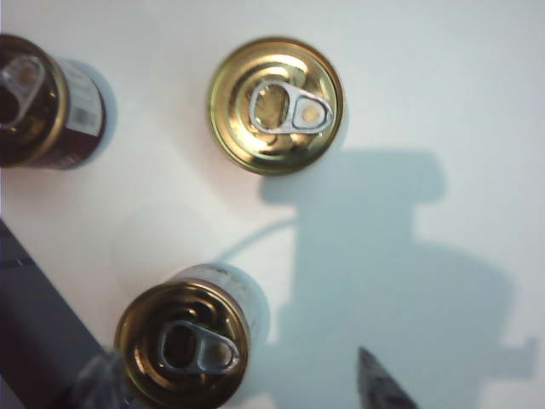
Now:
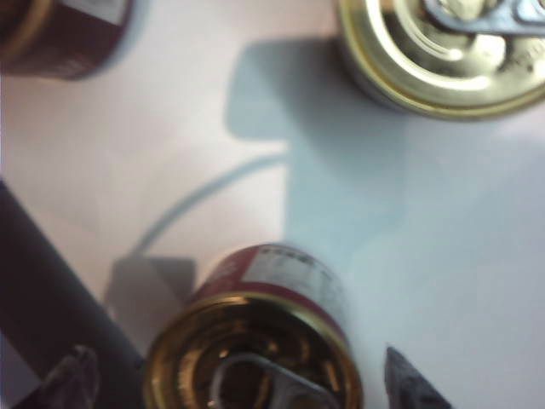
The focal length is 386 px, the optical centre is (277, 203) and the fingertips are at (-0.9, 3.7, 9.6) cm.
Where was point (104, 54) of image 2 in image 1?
[88, 153]
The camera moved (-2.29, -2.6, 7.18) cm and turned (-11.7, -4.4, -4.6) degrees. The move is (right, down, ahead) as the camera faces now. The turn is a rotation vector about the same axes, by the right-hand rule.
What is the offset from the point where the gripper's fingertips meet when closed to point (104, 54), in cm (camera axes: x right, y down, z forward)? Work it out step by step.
Match in image 1: (88, 153)
Lens distortion: small
With the camera's turn undone = (88, 153) rotated by (11.7, 4.4, 4.6) degrees = (123, 58)
Parallax in x = 123 - 104 = 19 px
Pixels from centre = 123 - 277 = -154 px
Depth = (focal length * move right - pixels from centre * move ahead) / parallax = (386 * (-2.29) - (-154) * 7.18) / 19 = (-883.94 - (-1105.72)) / 19 = 221.78 / 19 = 11.7 cm
Right of the camera = (x - centre x) * depth / focal length = (104 - 277) * 11.7 / 386 = -5.2 cm
Down from the camera = (y - centre y) * depth / focal length = (54 - 203) * 11.7 / 386 = -4.5 cm
Offset = (right, down, depth) - fingertips = (-5.2, -4.5, 11.7) - (-0.9, 3.7, 9.6) = (-4.3, -8.2, 2.1) cm
Is that point where the fingertips would close? no
